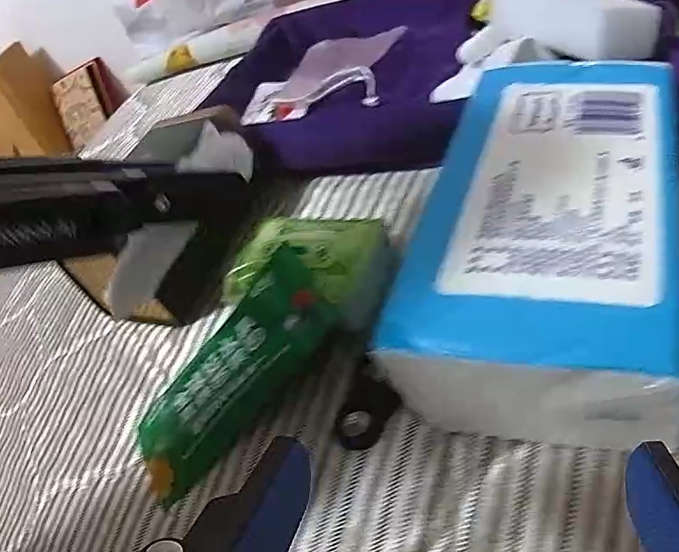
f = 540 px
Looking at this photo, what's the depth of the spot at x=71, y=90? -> Close to 93.3 centimetres.
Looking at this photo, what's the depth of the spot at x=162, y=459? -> Close to 23.0 centimetres.
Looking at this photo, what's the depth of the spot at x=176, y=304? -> Close to 29.0 centimetres.
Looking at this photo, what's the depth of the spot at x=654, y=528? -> Close to 8.2 centimetres.
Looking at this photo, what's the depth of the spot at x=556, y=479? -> Close to 16.2 centimetres.
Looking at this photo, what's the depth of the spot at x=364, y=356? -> Close to 23.0 centimetres.
